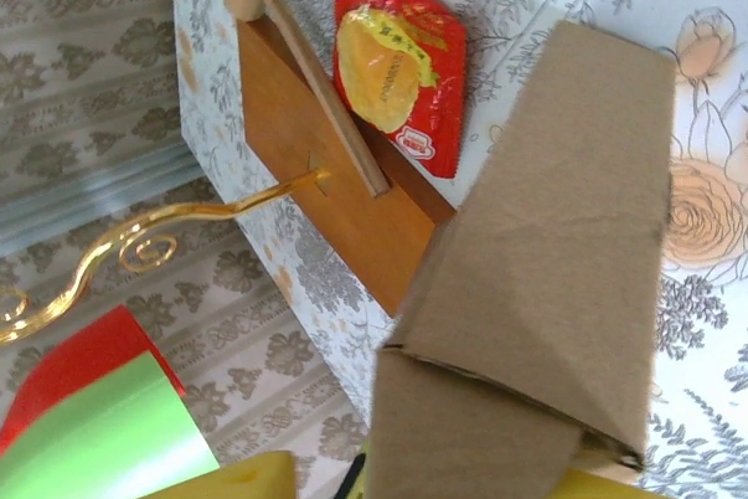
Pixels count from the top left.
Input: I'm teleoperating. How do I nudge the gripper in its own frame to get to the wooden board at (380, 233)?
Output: The gripper should go 0.1 cm left, 3.1 cm down and 23.5 cm forward.
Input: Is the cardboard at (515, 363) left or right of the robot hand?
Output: Right for the cardboard at (515, 363).
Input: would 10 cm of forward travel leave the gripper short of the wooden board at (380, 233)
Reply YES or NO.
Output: YES.
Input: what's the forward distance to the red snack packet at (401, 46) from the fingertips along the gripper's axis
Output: Around 19.2 cm forward.
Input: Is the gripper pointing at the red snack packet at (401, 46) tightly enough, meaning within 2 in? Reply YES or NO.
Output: NO.
